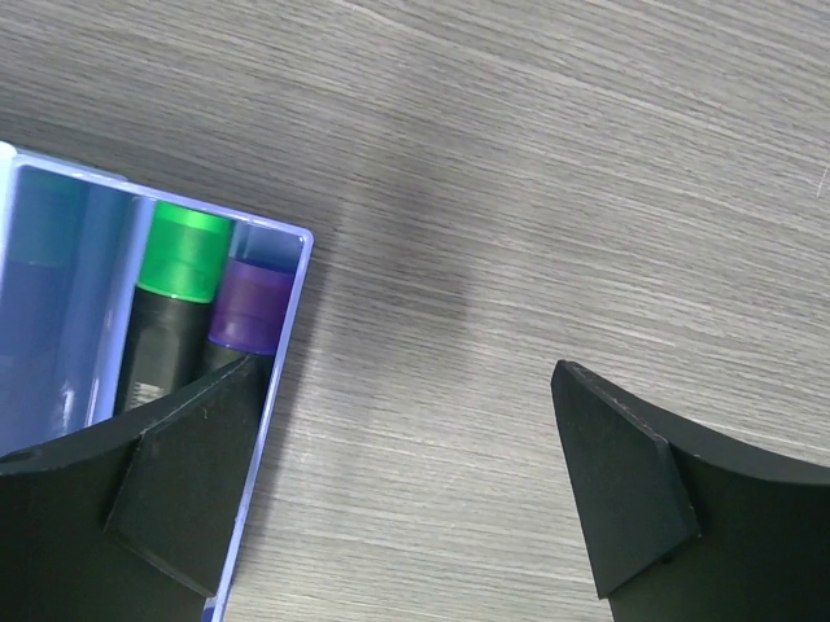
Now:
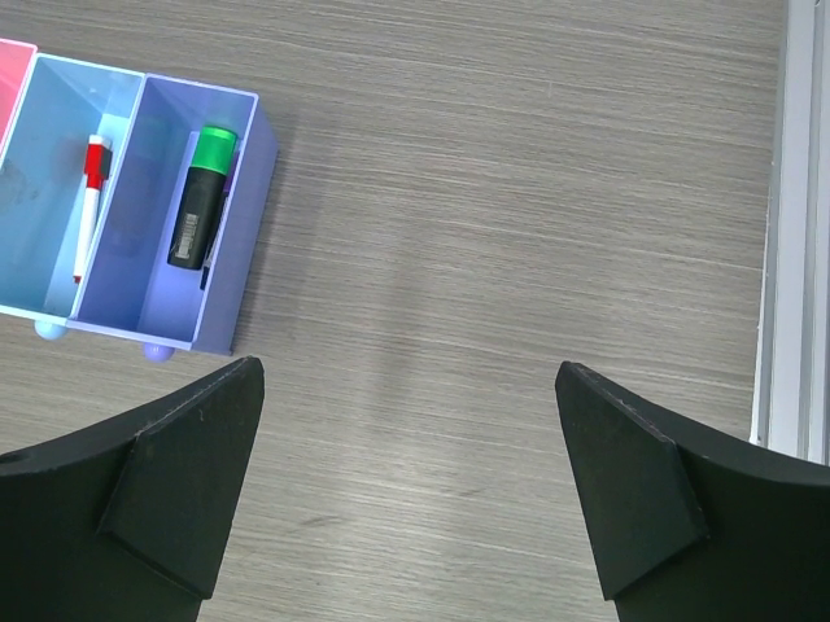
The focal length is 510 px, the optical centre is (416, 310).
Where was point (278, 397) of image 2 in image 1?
out of view
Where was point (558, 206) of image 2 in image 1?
[781, 387]
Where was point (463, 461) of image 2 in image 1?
out of view
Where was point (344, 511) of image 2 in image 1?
out of view
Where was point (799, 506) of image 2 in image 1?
on the gripper
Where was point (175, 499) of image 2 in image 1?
on the gripper
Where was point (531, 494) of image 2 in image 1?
out of view
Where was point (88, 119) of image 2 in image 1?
out of view
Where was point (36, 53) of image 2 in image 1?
out of view
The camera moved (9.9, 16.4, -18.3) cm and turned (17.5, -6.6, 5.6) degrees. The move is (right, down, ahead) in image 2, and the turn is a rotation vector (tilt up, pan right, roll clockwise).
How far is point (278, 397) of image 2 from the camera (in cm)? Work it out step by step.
Match in image 1: out of view, so can't triangulate
Estimated depth ≈ 36.2 cm
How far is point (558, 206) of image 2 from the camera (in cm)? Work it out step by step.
Match in image 1: (781, 387)
Lens distortion: small
Corrected for the turn = (781, 387) rotated by (-17.5, 6.6, -5.6) degrees = (936, 529)
Disparity in x = 936 − 558 = 378 px
Pixels from centre = 936 − 416 = 520 px
Depth = (focal length × move right − pixels from centre × move ahead) / disparity = (510 × 9.9 − 520 × (-18.3)) / 378 = (5049 − (-9516)) / 378 = 14565 / 378 = 38.5 cm
